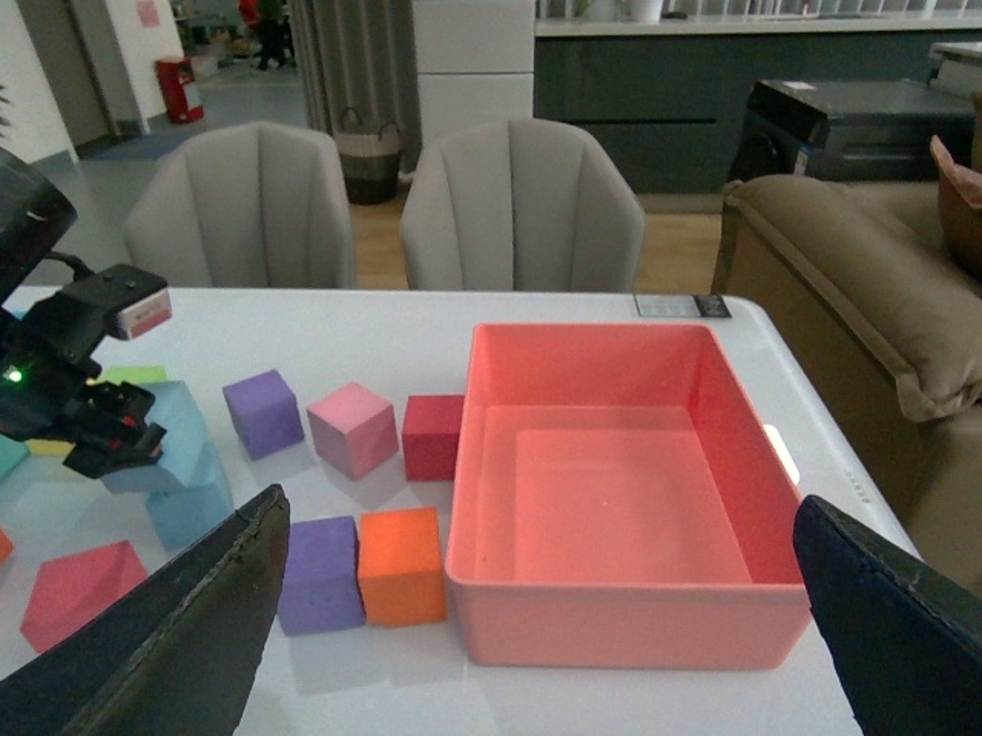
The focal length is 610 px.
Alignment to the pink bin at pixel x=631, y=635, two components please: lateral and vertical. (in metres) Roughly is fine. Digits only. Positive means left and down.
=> (-0.08, 0.28)
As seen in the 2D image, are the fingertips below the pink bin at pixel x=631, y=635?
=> no
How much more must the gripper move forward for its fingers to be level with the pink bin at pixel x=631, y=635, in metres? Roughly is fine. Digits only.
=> 0.18
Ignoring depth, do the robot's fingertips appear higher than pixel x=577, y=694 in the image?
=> yes
